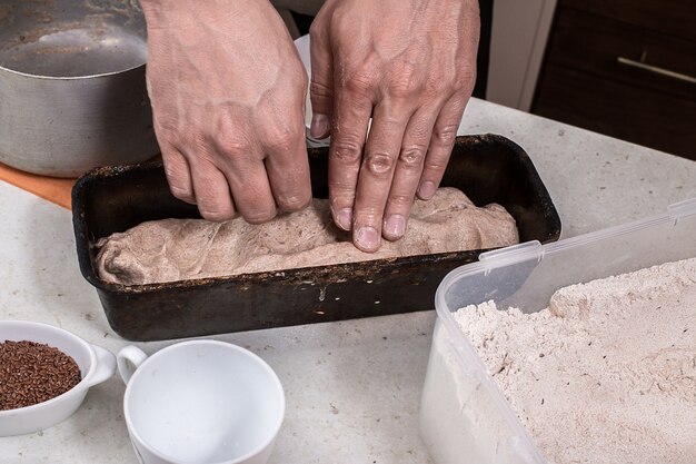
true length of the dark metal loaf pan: 289 mm
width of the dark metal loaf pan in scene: 104 mm
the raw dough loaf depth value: 829 mm
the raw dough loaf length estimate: 266 mm
